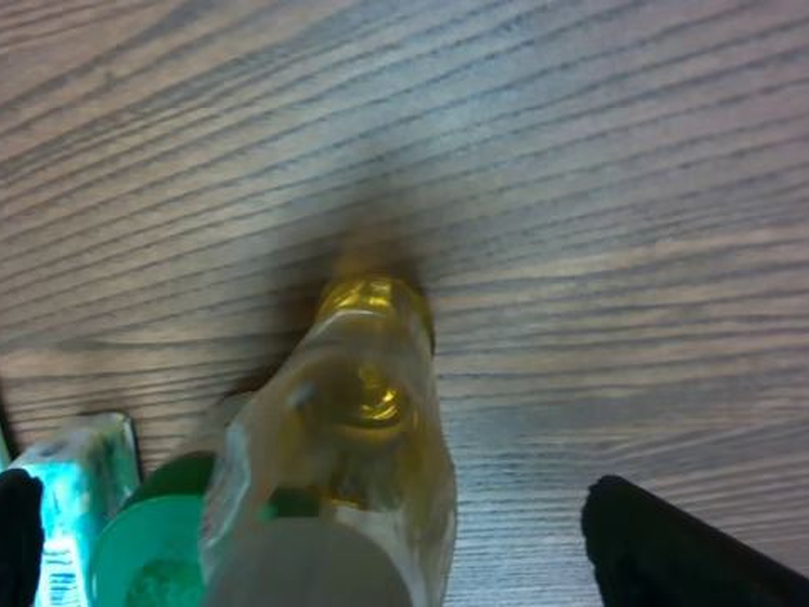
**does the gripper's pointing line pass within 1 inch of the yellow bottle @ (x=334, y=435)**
Yep

